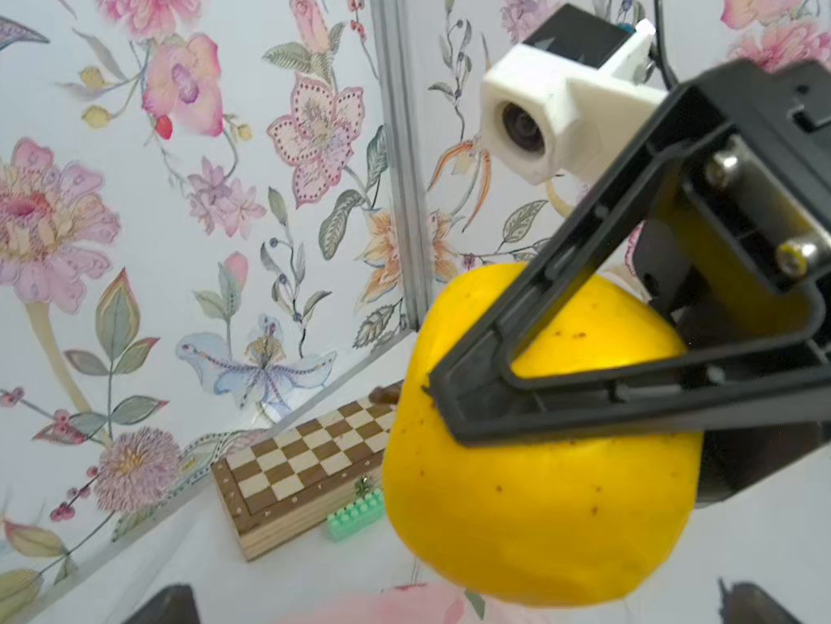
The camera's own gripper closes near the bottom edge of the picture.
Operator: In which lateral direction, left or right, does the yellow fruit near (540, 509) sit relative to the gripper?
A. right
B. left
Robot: A.
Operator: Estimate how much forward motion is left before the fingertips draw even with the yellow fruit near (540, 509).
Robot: 0.008 metres
